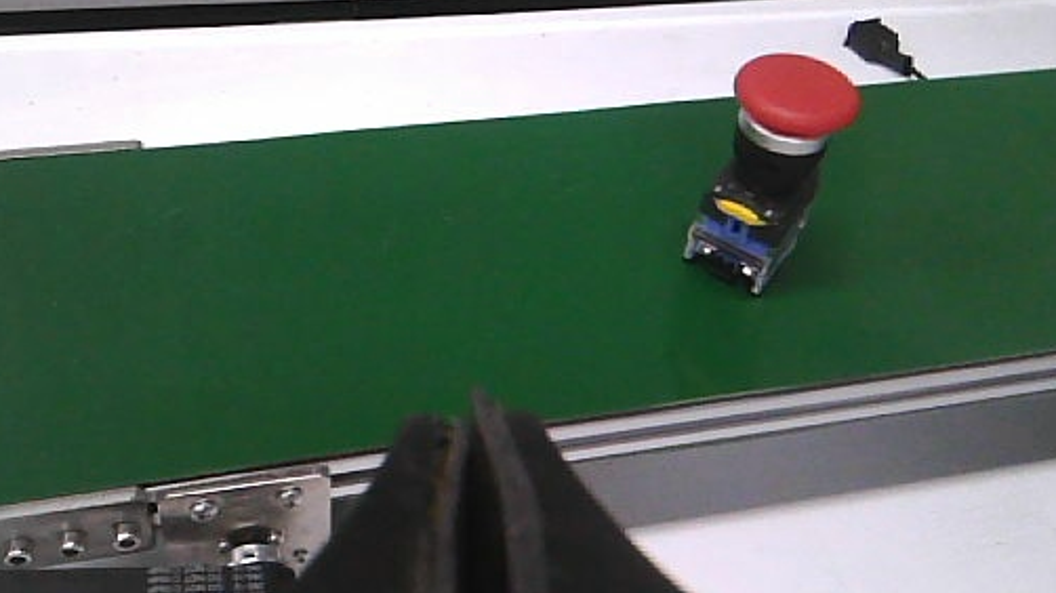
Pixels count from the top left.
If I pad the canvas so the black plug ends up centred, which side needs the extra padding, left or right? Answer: right
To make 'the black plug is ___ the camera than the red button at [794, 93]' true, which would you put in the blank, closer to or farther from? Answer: farther from
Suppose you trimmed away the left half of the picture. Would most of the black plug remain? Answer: yes
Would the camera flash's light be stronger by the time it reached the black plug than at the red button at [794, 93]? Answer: no
